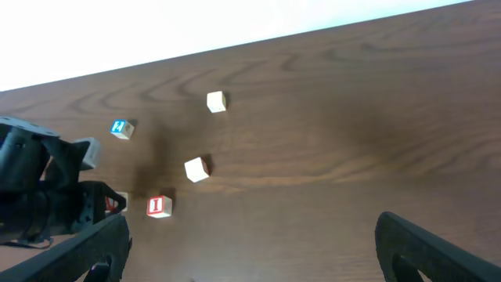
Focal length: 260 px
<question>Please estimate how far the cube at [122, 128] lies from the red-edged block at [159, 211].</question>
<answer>About 20.7 cm.</answer>
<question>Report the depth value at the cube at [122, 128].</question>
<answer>The depth is 52.3 cm.</answer>
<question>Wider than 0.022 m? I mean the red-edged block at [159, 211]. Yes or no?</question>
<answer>Yes.</answer>
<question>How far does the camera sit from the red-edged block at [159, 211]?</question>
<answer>42.3 cm.</answer>
